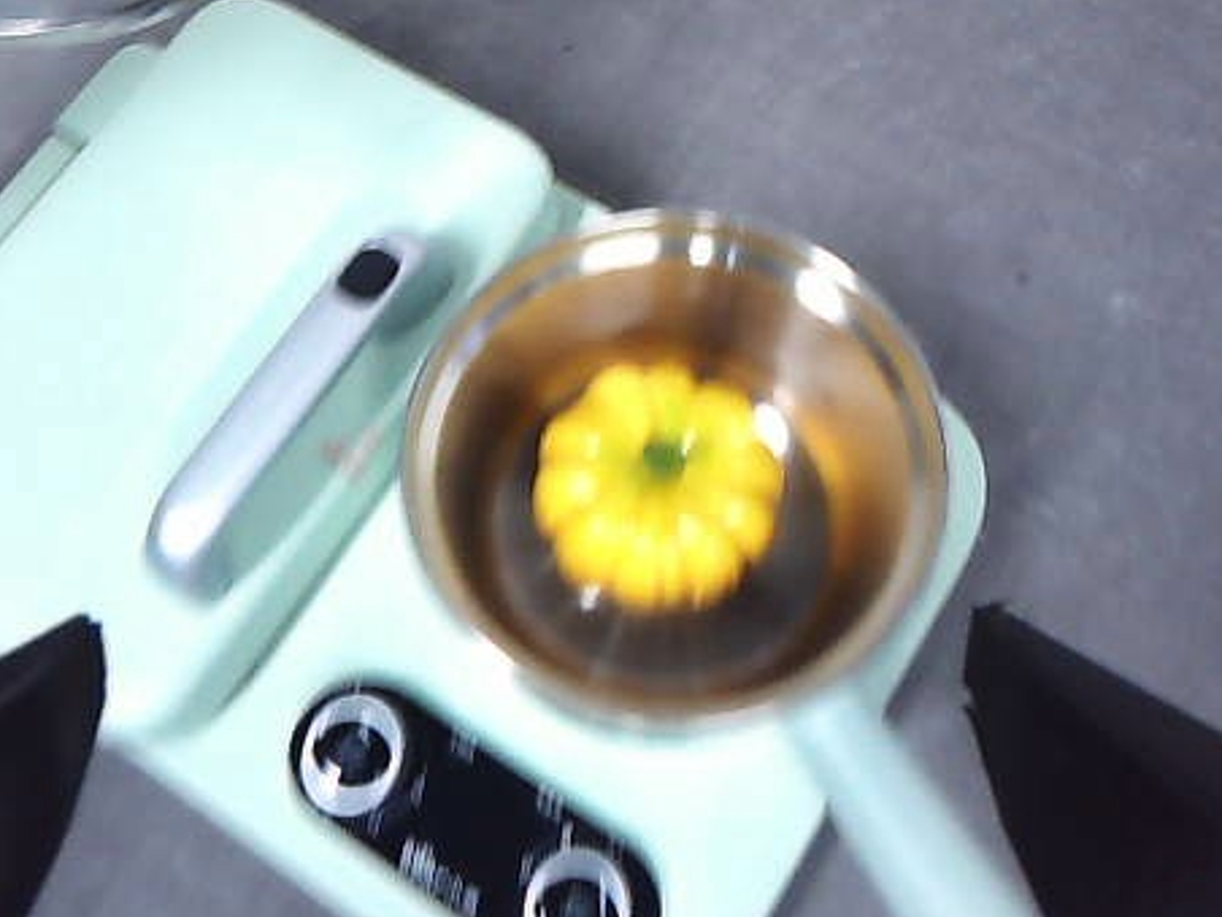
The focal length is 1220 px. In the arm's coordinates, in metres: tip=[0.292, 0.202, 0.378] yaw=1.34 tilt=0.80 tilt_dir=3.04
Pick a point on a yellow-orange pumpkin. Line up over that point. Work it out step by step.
Yellow-orange pumpkin: pixel (661, 477)
Where the gripper would land: (642, 827)
Error right in the image ≈ 0.009 m
Error up in the image ≈ 0.097 m
Image right, in the arm's axes = (cos(yaw), sin(yaw)) = (cos(1.34), sin(1.34)) = (0.229, 0.973)
Image up, in the arm's axes = (-sin(yaw), cos(yaw)) = (-0.973, 0.229)
Move = error right × image right + error up × image up = 0.009 × (0.229, 0.973) + 0.097 × (-0.973, 0.229) = (-0.092, 0.031) m
New position = tip + move = (0.292, 0.202) + (-0.092, 0.031) = (0.200, 0.233) m
Length of the move = √((-0.092)² + 0.031²) = 0.097 m
Lined up before moving (within 0.02 m)? 0.097 ≥ 0.02, so no
